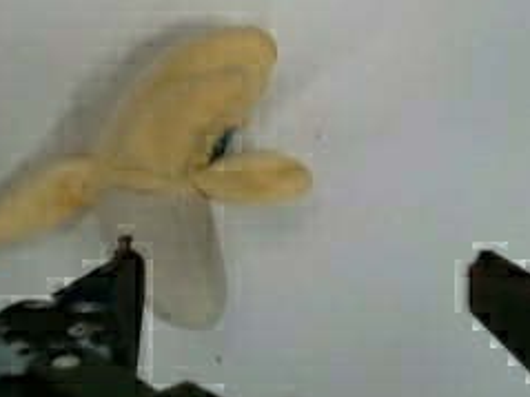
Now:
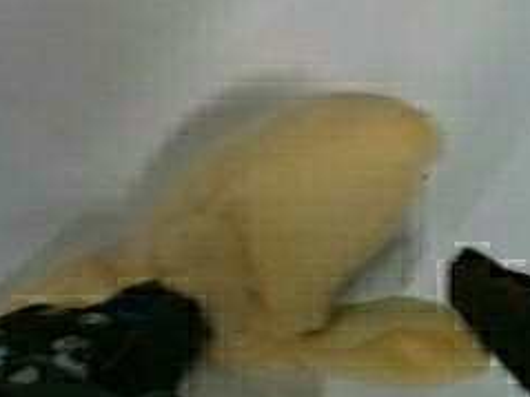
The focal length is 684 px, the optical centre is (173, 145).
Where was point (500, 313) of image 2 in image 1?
on the gripper
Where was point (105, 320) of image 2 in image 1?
on the gripper
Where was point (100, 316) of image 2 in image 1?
on the gripper
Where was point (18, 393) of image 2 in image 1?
on the gripper
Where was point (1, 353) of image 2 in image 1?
on the gripper
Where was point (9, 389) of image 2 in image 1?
on the gripper
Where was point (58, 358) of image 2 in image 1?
on the gripper
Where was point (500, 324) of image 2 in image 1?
on the gripper
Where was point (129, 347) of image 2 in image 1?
on the gripper
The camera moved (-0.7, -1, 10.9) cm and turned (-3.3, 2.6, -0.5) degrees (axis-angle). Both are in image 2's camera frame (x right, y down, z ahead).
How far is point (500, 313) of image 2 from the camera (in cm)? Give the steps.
In image 1: it moves with the camera, so can't triangulate
Depth ≈ 14.7 cm
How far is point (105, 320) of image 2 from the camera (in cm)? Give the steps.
In image 1: it moves with the camera, so can't triangulate
Depth ≈ 11.9 cm
